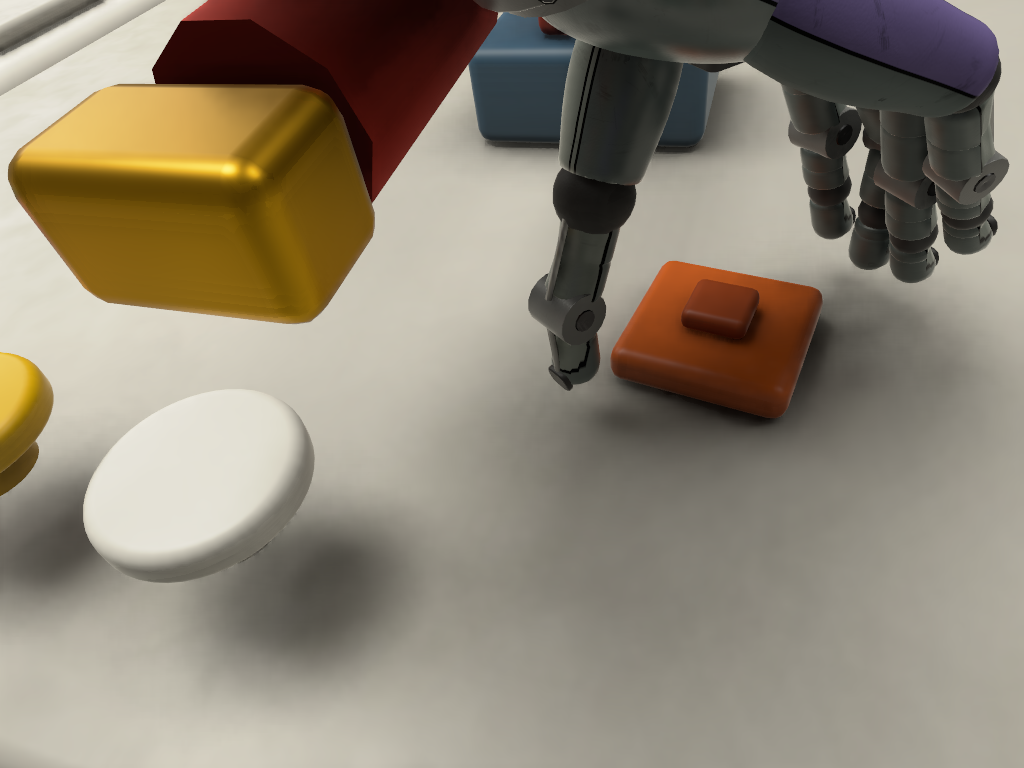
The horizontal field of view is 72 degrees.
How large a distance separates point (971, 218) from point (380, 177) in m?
0.161

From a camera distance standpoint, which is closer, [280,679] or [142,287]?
[142,287]

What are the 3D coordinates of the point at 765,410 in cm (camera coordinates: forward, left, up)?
(22.4, -8.0, -0.8)

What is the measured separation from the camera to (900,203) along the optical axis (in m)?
0.208

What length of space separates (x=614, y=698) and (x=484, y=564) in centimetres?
5.2

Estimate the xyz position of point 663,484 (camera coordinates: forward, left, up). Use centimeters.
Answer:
(21.7, -4.6, -3.1)

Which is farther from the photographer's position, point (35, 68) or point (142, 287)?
point (35, 68)

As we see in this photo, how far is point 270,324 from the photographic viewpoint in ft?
0.975

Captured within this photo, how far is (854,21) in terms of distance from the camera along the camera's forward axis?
12.7 centimetres

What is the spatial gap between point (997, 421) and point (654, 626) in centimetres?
12.8

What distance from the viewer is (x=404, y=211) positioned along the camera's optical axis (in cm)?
34.9

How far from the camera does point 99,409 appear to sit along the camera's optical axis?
0.894 feet

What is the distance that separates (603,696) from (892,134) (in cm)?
16.4

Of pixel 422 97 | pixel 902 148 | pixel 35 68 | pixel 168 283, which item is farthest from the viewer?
pixel 35 68

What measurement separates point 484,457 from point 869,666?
122 mm

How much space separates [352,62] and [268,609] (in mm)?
151

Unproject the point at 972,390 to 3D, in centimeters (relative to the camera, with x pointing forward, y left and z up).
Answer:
(22.8, -14.8, -0.2)

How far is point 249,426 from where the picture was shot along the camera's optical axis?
0.183 m

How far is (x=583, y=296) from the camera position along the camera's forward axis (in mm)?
201

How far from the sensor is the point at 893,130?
0.187 meters

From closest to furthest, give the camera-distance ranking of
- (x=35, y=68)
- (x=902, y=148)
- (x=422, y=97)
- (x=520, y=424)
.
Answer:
(x=422, y=97)
(x=902, y=148)
(x=520, y=424)
(x=35, y=68)

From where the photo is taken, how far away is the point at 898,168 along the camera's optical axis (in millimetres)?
196

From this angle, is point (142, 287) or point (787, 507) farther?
point (787, 507)
